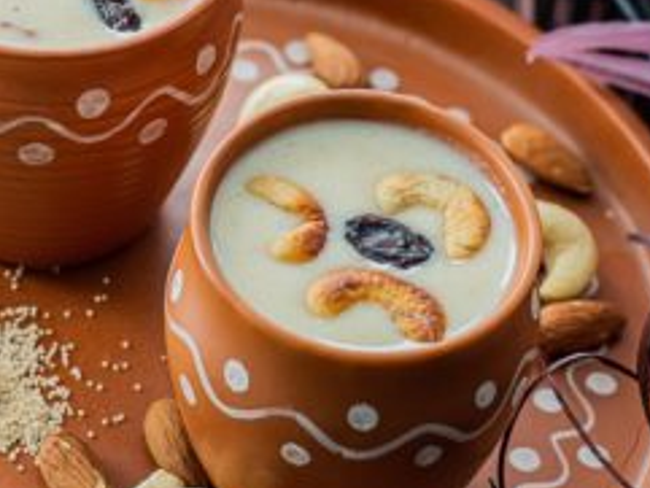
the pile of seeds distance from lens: 60 cm
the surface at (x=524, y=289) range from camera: 55 cm
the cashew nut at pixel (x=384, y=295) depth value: 55 cm
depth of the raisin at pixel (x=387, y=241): 56 cm
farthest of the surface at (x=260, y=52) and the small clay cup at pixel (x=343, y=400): The surface at (x=260, y=52)
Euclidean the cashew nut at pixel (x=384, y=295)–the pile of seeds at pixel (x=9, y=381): 9 cm
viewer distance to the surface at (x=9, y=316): 61 cm
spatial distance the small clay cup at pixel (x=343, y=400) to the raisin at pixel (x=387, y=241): 3 cm
